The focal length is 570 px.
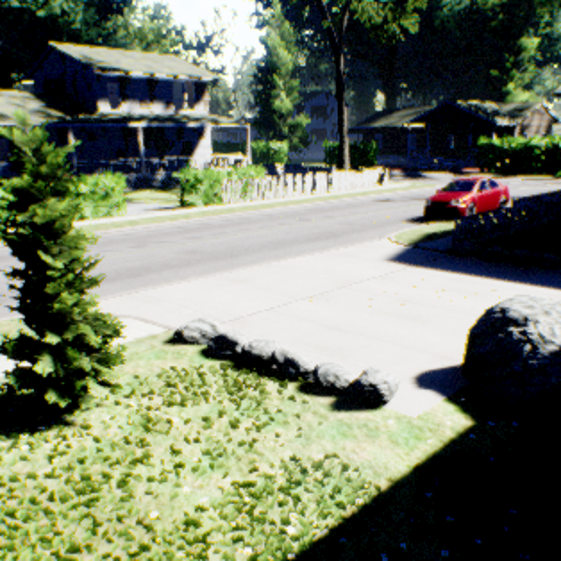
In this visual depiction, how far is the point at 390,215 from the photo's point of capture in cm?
2668

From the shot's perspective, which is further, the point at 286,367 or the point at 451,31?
the point at 451,31

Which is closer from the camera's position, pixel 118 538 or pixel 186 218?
pixel 118 538

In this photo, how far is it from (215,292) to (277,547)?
9011mm

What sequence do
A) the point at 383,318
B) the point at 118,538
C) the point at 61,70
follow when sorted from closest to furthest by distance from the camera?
the point at 118,538
the point at 383,318
the point at 61,70

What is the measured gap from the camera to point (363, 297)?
13.0 m

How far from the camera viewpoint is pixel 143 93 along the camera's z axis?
46851 mm

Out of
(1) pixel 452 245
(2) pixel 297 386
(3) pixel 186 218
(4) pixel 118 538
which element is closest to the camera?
(4) pixel 118 538

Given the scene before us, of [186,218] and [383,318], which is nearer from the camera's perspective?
[383,318]

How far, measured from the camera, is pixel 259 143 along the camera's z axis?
237ft

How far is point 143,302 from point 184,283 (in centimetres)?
192

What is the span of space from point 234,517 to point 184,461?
1.25m

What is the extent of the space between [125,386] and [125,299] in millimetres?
4938

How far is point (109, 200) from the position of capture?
26.6 meters

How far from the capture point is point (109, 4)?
199 ft

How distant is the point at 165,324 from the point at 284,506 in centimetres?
640

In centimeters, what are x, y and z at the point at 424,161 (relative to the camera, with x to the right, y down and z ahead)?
(1601, -1277, 6488)

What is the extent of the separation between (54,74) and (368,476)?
4955cm

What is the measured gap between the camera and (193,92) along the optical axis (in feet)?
165

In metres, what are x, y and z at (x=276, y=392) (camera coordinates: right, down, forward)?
(-0.07, 1.65, 8.14)

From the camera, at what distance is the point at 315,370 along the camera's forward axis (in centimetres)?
816

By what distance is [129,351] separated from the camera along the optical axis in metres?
9.81

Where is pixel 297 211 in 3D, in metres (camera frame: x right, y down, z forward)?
(0.85, -3.19, 28.64)
